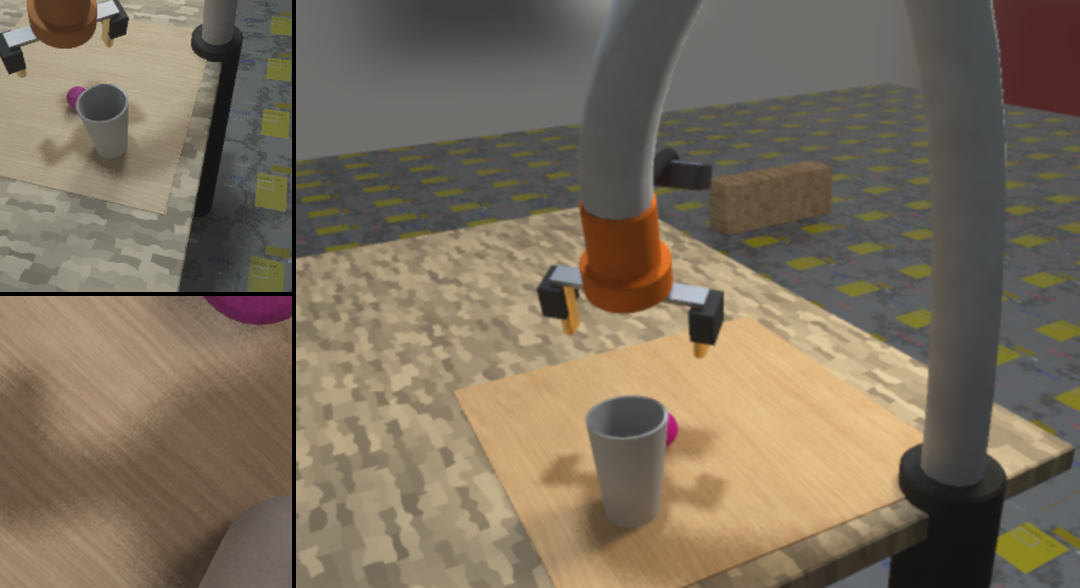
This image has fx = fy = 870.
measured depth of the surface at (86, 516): 28 cm.
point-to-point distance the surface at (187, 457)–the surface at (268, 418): 3 cm.
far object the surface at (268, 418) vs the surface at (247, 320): The surface at (268, 418).
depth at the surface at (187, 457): 27 cm.
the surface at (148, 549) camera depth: 28 cm.
